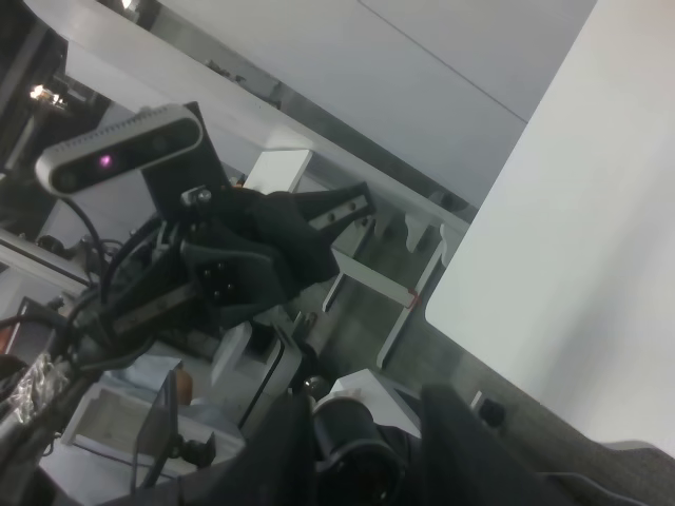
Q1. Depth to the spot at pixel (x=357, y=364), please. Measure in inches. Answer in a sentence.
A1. From the lens, the spot at pixel (x=357, y=364) is about 108.0 in away.

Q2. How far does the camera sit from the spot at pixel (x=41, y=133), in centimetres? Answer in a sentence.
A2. From where the picture was taken, the spot at pixel (x=41, y=133) is about 374.8 cm away.

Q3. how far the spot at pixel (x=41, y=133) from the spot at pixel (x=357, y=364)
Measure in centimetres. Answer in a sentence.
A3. Taking depth into account, the spot at pixel (x=41, y=133) and the spot at pixel (x=357, y=364) are 236.7 cm apart.

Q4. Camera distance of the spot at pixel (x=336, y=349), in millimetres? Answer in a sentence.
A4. The range from the camera to the spot at pixel (x=336, y=349) is 2997 mm.

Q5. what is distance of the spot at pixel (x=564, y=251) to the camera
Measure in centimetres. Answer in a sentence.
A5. From the lens, the spot at pixel (x=564, y=251) is about 68.8 cm away.

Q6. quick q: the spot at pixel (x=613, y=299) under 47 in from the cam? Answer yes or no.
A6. Yes

